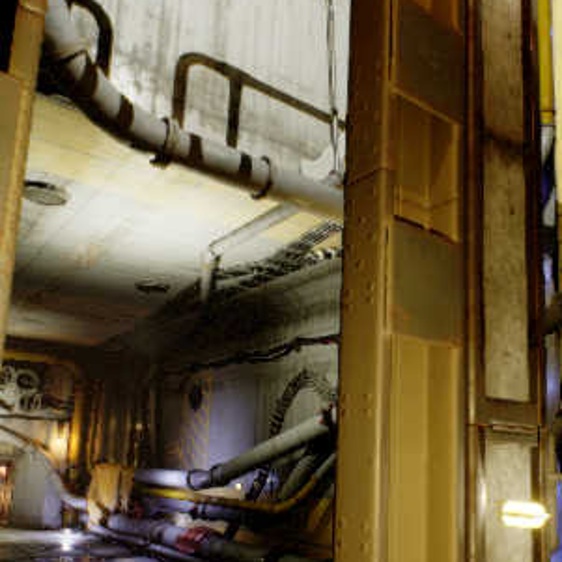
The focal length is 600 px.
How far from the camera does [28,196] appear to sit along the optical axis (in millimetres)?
10962

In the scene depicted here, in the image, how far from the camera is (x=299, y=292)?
50.9 feet

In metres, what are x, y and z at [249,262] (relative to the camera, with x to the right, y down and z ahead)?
(-0.65, -0.34, 13.70)

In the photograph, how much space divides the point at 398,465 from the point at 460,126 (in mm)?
1558

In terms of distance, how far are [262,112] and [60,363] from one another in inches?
696

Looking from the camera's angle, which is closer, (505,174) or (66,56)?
(505,174)

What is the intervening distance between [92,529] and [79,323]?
7344 millimetres

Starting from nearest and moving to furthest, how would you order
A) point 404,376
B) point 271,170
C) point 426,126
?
point 404,376 < point 426,126 < point 271,170

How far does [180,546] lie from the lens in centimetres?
1588

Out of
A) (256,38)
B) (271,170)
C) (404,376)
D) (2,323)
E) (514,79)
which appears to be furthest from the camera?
(256,38)

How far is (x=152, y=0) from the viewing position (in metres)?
9.12

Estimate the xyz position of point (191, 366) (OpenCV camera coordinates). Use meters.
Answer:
(-2.95, 3.00, 20.42)

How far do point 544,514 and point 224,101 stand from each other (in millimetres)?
8100

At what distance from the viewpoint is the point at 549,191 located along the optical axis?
34.4ft

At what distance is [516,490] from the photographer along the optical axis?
8.62 ft

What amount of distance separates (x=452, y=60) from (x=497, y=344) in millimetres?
1326

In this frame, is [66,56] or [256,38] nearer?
[66,56]

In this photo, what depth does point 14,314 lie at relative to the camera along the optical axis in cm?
2024

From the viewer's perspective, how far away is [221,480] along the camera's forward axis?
15.2 meters

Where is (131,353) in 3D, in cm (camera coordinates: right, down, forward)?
(-580, 302, 2422)

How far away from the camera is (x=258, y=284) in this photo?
14946 millimetres

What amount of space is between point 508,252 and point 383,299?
102 centimetres

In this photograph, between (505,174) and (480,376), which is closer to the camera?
(480,376)
